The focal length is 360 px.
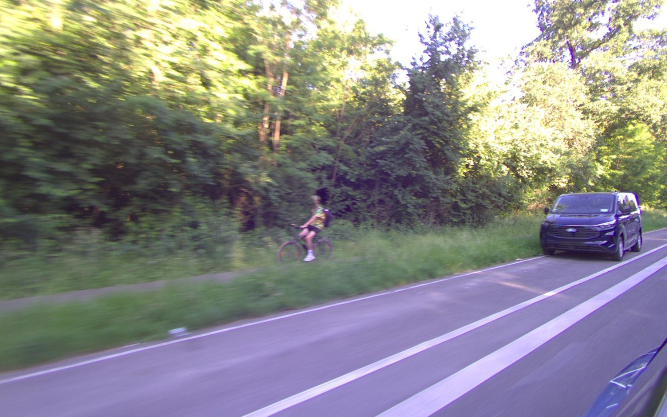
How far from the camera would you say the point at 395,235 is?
1399cm

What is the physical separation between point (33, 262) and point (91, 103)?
317cm

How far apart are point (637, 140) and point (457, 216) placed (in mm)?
33407

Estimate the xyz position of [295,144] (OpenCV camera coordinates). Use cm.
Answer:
(-138, -221, 1296)

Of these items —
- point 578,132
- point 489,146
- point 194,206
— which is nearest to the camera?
point 194,206

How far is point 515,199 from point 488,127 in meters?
7.16

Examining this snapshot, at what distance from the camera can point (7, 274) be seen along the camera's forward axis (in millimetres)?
6355

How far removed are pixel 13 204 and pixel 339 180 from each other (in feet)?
41.7

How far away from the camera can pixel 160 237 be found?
9150 millimetres

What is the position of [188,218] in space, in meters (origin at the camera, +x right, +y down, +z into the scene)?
(-3.79, 0.25, 9.42)

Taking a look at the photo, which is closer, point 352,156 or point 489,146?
point 352,156

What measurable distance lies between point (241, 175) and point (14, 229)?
16.3 feet

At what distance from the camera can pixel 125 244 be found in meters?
9.48

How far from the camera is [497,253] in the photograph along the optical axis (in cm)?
995

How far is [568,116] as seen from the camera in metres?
26.4

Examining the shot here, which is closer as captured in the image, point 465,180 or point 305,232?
point 305,232

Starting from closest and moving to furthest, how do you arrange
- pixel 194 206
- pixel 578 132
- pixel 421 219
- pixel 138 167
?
pixel 138 167, pixel 194 206, pixel 421 219, pixel 578 132

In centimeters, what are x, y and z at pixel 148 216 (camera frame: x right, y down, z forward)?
(-469, 20, 914)

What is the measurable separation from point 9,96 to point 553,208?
13946mm

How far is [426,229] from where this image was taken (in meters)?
15.8

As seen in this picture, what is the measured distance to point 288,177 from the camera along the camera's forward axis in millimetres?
12975

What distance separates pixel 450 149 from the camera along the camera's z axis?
47.9 ft

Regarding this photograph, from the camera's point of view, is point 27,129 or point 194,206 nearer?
point 27,129
